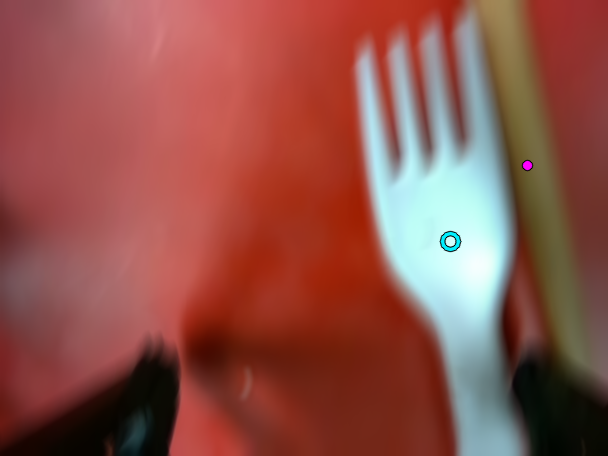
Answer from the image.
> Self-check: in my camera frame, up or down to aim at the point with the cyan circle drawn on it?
Up
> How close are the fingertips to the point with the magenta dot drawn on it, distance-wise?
~0.061 m
